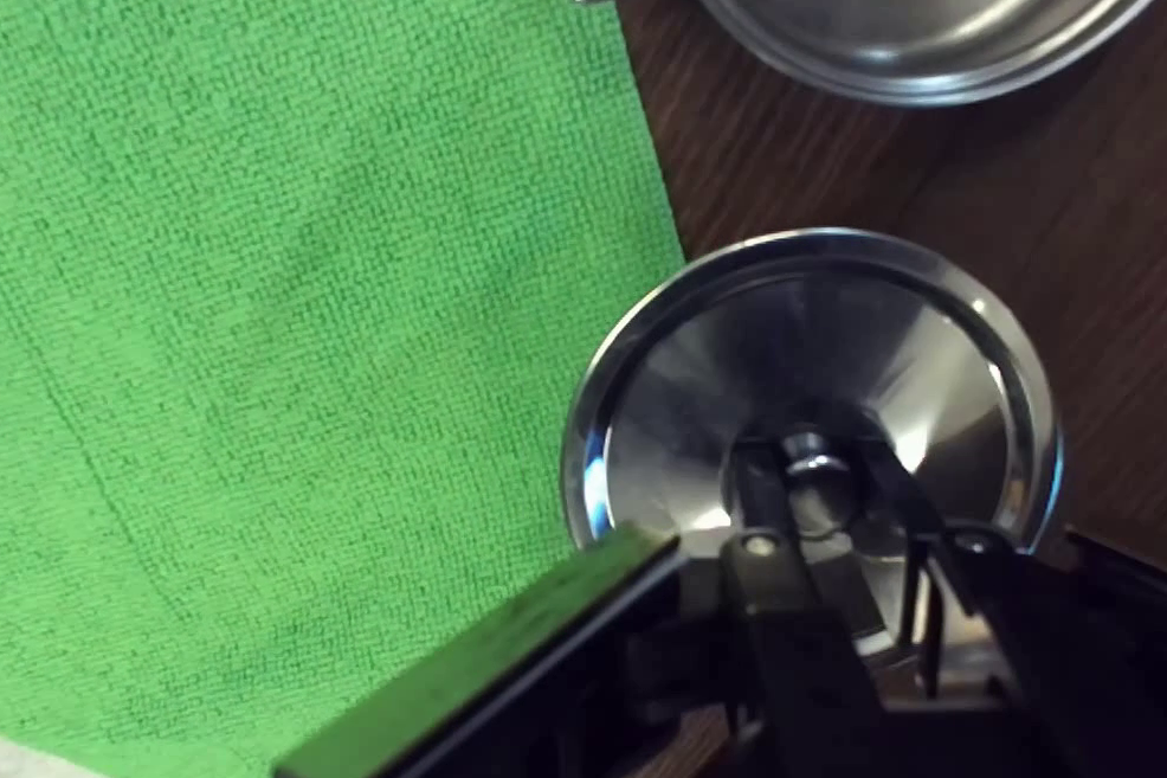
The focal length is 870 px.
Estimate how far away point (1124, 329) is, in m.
0.198
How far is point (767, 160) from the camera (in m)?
0.184
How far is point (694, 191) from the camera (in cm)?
18.7
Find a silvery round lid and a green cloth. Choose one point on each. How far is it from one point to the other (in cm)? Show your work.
Silvery round lid: at (830, 315), depth ~ 16.9 cm
Green cloth: at (298, 232), depth ~ 18.8 cm
Difference across the image ~ 11.3 cm
Depth difference = 18.8 - 16.9 = 1.9 cm
Distance = sqrt(difference across the image**2 + depth difference**2) = sqrt(11.3**2 + 1.9**2) = 11.5 cm
